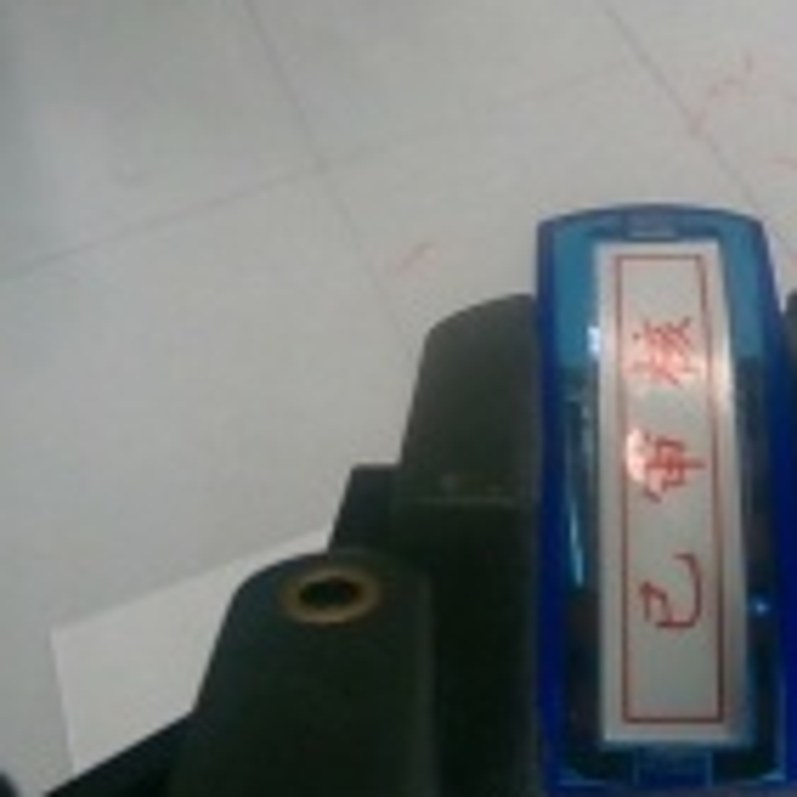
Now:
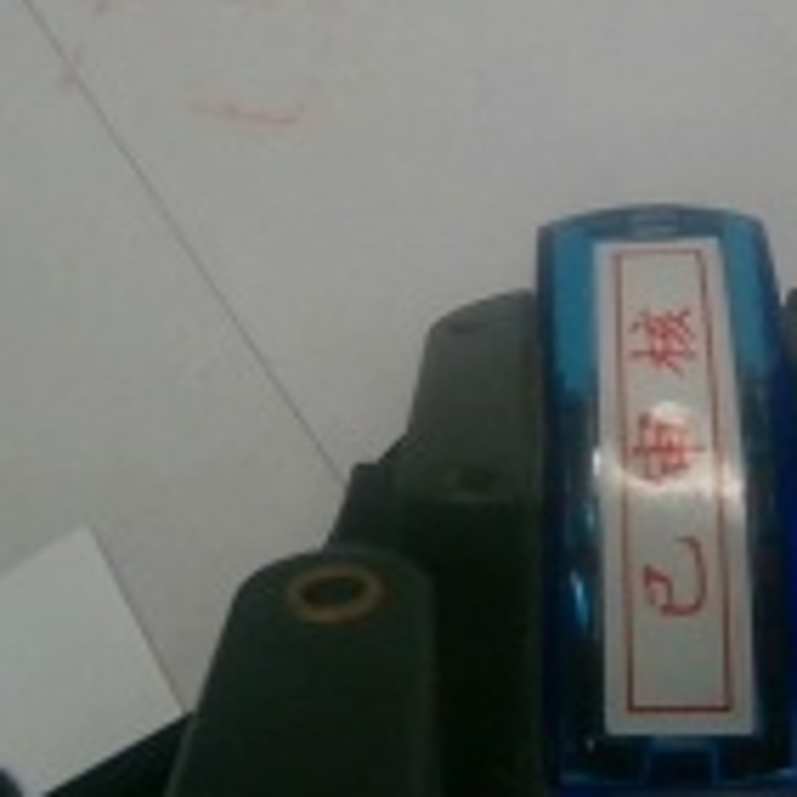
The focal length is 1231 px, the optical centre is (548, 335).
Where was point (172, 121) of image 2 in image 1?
[765, 170]
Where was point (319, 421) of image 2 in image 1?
out of view
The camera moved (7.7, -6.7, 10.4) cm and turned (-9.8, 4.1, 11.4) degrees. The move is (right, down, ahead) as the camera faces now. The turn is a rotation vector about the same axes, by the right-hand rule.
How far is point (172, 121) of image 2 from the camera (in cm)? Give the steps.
Same point in image 1: (765, 170)
Lens distortion: small
With the camera's turn undone = (765, 170) rotated by (9.8, -4.1, -11.4) degrees = (623, -81)
Parallax in x = 623 − 172 = 451 px
Pixels from centre = 623 − 548 = 75 px
Depth = (focal length × move right − pixels from centre × move ahead) / parallax = (1231 × 7.7 − 75 × 10.4) / 451 = (9478.7 − 780) / 451 = 8698.7 / 451 = 19.3 cm
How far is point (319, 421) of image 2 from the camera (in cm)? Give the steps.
Same point in image 1: out of view, so can't triangulate
Estimated depth ≈ 16.6 cm
